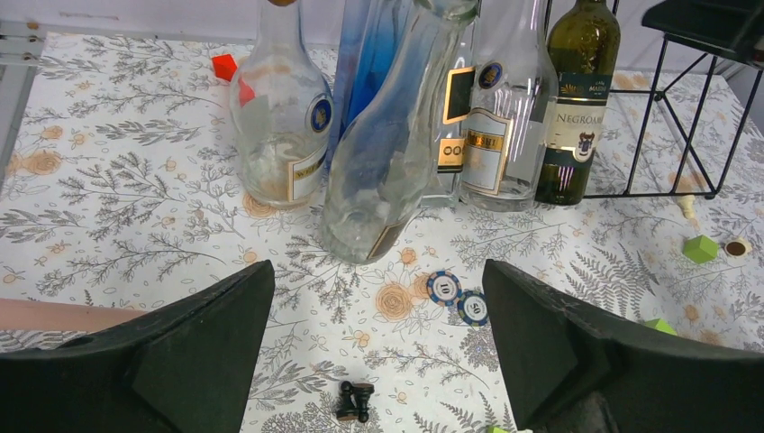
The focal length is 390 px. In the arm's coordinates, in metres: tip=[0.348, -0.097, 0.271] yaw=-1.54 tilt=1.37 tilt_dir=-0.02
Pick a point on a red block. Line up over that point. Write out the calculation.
Red block: at (223, 63)
Going straight down, the gripper lands at: (323, 363)
Gap right in the picture ≈ -0.151 m
Gap up in the picture ≈ 0.339 m
Picture right, in the arm's axes = (cos(yaw), sin(yaw)) = (cos(-1.54), sin(-1.54)) = (0.031, -1.000)
Picture up, in the arm's axes = (-sin(yaw), cos(yaw)) = (1.000, 0.031)
Move = gap right × picture right + gap up × picture up = -0.151 × (0.031, -1.000) + 0.339 × (1.000, 0.031) = (0.334, 0.162) m
Goal = tip + move = (0.348, -0.097) + (0.334, 0.162) = (0.682, 0.065) m
Length of the move = √(0.334² + 0.162²) = 0.371 m
Already lined up (within 0.02 m)? 0.371 ≥ 0.02, so no
